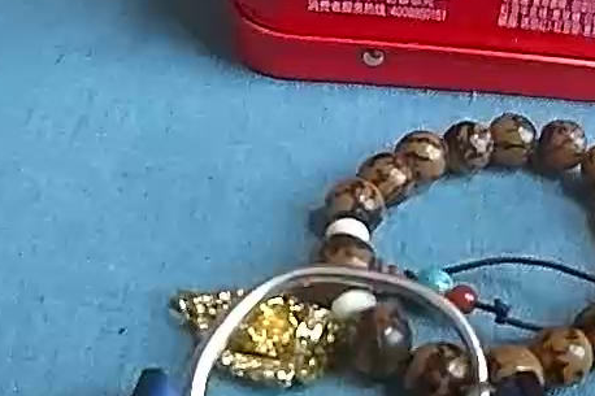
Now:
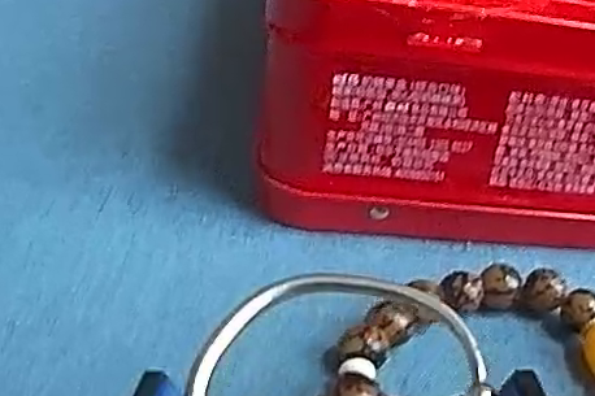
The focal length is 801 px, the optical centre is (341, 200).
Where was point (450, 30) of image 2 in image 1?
out of view
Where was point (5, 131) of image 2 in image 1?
out of view
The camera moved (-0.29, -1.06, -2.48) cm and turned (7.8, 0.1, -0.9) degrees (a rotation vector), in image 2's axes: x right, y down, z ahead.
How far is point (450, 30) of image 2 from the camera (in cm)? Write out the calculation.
Match in image 1: out of view, so can't triangulate
Depth by eye ~ 17.8 cm
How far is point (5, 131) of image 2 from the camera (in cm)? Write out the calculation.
Match in image 1: out of view, so can't triangulate
Depth by eye ~ 23.5 cm
